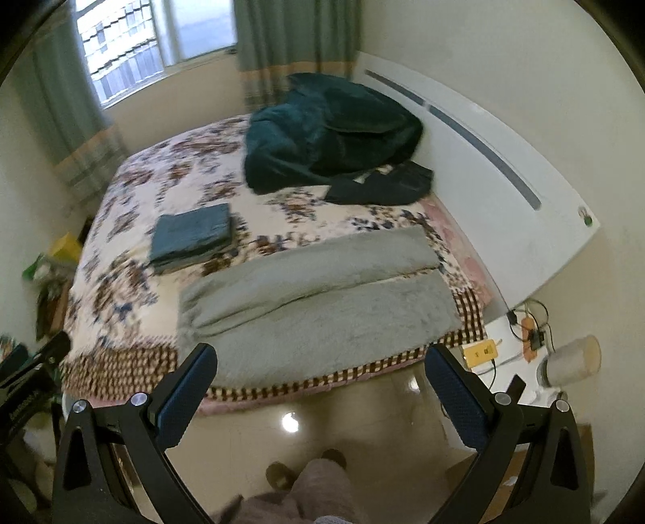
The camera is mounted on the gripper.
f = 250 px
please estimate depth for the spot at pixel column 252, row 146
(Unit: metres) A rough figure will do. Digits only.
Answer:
0.93
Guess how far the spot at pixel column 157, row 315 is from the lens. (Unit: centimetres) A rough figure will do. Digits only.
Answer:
69
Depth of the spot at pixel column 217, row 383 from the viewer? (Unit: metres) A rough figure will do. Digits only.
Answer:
0.58
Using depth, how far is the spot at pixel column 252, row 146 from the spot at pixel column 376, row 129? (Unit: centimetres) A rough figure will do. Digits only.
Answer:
54
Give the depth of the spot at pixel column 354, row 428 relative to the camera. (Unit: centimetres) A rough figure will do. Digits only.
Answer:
92
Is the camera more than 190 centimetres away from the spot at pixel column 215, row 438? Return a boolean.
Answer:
false
